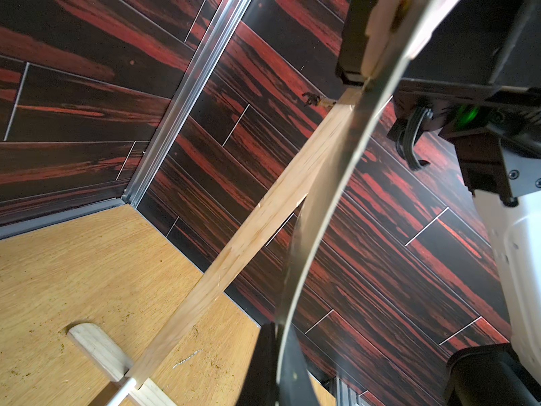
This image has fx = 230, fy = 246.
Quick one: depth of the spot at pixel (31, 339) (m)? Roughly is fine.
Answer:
0.29
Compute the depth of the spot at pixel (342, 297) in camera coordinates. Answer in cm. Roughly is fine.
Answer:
54
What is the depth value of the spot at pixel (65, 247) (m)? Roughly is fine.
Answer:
0.40
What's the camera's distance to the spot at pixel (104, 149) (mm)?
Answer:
440
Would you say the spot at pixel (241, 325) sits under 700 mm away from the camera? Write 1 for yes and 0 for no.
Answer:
1
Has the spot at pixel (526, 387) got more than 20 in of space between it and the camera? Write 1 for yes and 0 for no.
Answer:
0
